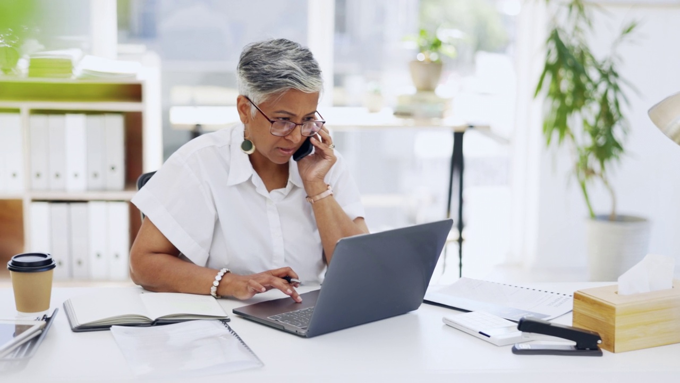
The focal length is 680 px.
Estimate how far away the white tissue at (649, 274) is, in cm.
137.1
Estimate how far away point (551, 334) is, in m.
1.261
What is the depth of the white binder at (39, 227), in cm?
327.1
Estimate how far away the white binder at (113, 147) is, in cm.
328.9
